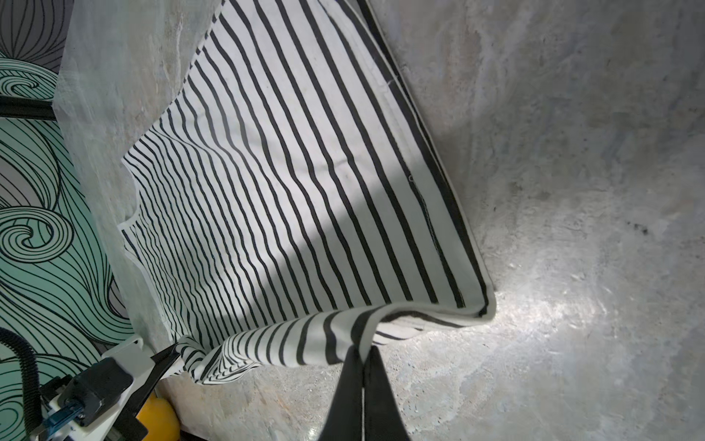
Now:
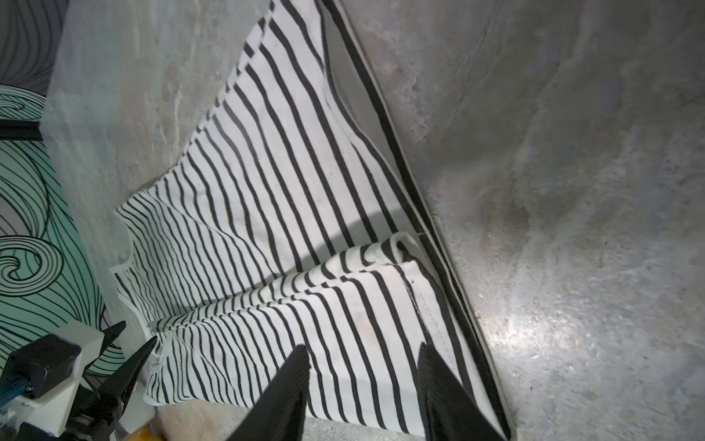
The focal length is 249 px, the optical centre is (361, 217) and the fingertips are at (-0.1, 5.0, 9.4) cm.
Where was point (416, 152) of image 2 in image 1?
[385, 10]
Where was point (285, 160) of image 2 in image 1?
[274, 59]
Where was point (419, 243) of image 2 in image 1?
[390, 93]
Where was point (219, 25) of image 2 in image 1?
out of view
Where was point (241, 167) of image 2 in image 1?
[236, 80]
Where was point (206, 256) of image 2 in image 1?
[206, 182]
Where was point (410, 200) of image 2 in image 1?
[383, 55]
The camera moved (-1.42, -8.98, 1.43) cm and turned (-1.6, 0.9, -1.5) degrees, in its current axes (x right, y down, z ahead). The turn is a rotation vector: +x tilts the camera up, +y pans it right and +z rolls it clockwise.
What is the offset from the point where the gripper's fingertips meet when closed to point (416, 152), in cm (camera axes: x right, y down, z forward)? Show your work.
In image 1: (385, 10)
Lens distortion: small
Corrected for the turn = (385, 10) rotated by (1.6, -0.9, 1.5) degrees = (387, -1)
Parallax in y = -1 - 152 = -153 px
Pixels from centre = -1 - 217 = -218 px
Depth = (focal length * move down - pixels from centre * move ahead) / parallax = (249 * (-8.98) - (-218) * 1.43) / (-153) = (-2236.02 - (-311.74)) / (-153) = -1924.28 / (-153) = 12.6 cm
Right of the camera: about 2.8 cm
Down from the camera: about -3.1 cm
From the fingertips = (right, down, depth) - fingertips = (2.8, -3.1, 12.6) - (-0.1, 5.0, 9.4) = (2.9, -8.1, 3.2) cm
Would the fingertips close on that exact spot? no
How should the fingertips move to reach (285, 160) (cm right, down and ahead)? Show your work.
In image 1: (274, 59)
Lens distortion: small
Corrected for the turn = (274, 59) rotated by (1.6, -0.9, 1.5) degrees = (272, 46)
Parallax in y = 46 - 160 = -114 px
Pixels from centre = 46 - 217 = -171 px
Depth = (focal length * move down - pixels from centre * move ahead) / parallax = (249 * (-8.98) - (-171) * 1.43) / (-114) = (-2236.02 - (-244.53)) / (-114) = -1991.49 / (-114) = 17.5 cm
Right of the camera: about -5.4 cm
Down from the camera: about -3.8 cm
From the fingertips = (right, down, depth) - fingertips = (-5.4, -3.8, 17.5) - (-0.1, 5.0, 9.4) = (-5.3, -8.8, 8.1) cm
Would the fingertips close on that exact spot? no
